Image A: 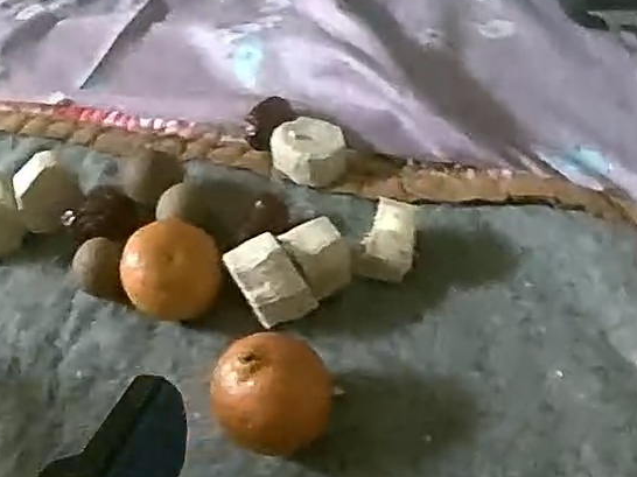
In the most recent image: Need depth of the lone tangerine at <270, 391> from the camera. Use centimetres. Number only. 18.0
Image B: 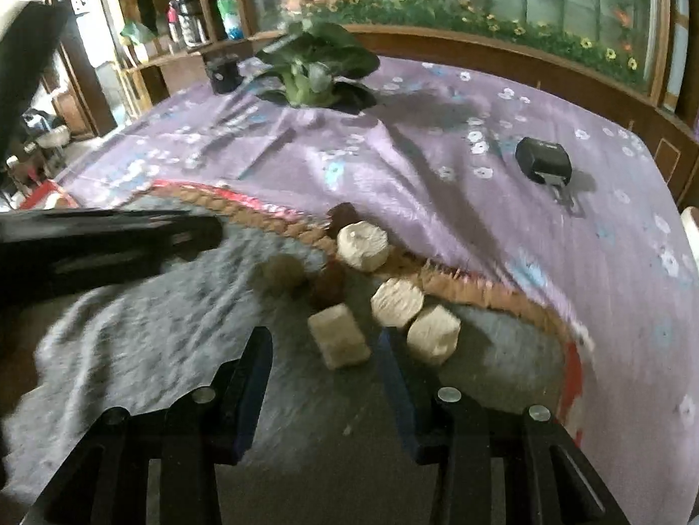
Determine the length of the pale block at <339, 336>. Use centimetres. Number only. 2.9
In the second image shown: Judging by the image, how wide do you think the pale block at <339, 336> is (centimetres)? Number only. 2.0
